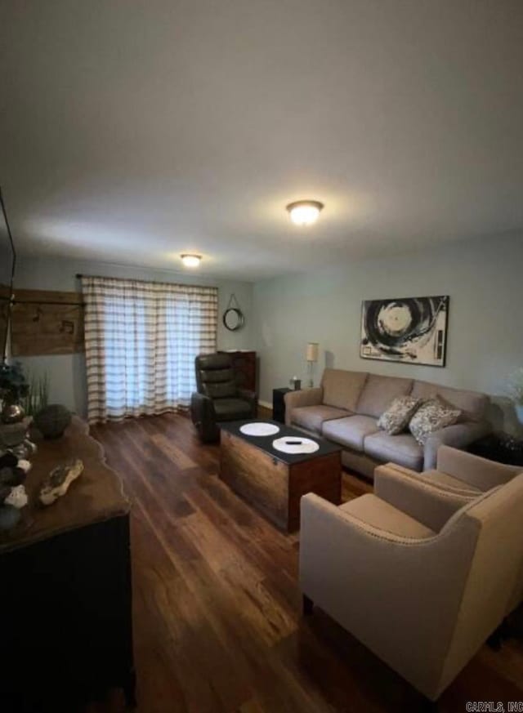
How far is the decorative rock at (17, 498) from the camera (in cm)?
98.9
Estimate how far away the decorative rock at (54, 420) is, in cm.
168.0
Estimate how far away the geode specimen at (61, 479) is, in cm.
115.2
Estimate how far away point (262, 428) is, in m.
2.885
